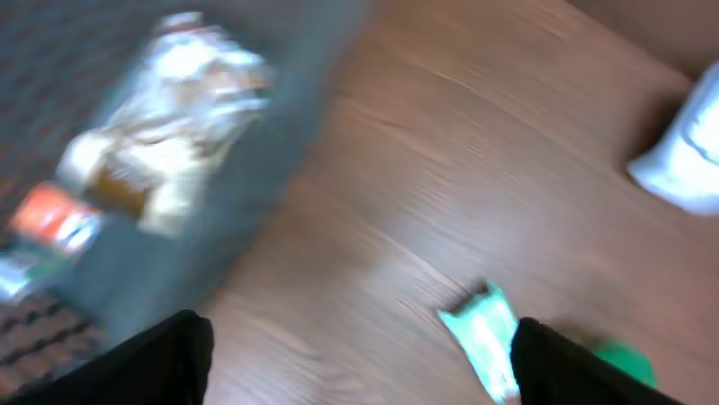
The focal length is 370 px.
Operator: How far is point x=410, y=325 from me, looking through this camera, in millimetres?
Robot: 437 millimetres
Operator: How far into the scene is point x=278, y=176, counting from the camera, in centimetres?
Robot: 41.4 centimetres
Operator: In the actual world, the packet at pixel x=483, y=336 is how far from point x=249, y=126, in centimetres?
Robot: 35.8 centimetres
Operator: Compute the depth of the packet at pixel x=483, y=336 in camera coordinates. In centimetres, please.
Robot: 41.4 centimetres
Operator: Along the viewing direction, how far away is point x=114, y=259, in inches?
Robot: 16.2 inches
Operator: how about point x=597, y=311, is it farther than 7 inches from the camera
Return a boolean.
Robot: true
